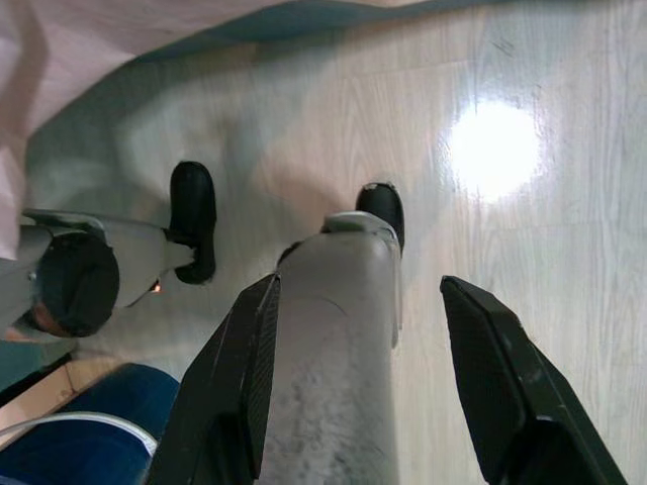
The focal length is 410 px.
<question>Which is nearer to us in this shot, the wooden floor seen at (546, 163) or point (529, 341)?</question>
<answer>Looks like point (529, 341).</answer>
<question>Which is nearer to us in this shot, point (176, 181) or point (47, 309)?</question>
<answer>Looks like point (47, 309).</answer>
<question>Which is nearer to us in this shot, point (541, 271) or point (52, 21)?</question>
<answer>Looks like point (52, 21).</answer>
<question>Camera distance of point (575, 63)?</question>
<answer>Its depth is about 20.9 inches.</answer>
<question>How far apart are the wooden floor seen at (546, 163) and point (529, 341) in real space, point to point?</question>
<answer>I get 22.3 inches.</answer>
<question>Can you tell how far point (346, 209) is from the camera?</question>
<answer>24.3 inches from the camera.</answer>
